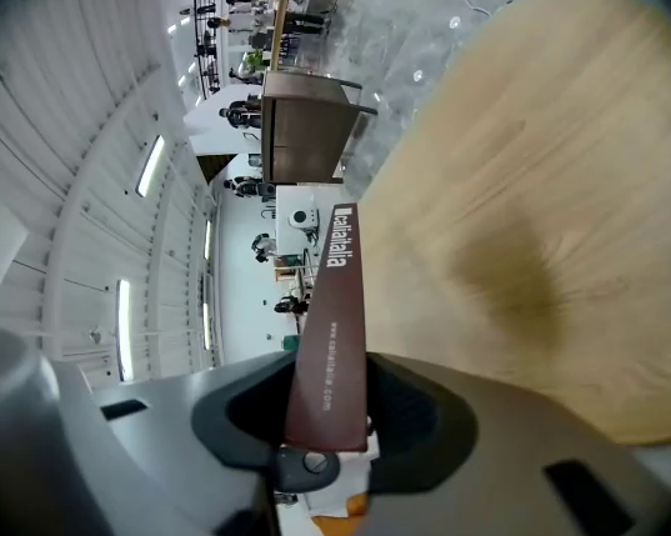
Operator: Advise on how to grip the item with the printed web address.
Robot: Hold it by its sides with gentle, even pressure so it doesn't get crushed or slip.
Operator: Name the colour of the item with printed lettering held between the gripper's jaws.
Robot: Dark reddish-brown (maroon)
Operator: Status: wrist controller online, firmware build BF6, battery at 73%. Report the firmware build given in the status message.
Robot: BF6
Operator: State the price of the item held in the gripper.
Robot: Can't tell from the photo
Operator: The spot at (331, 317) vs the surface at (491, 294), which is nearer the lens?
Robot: The spot at (331, 317).
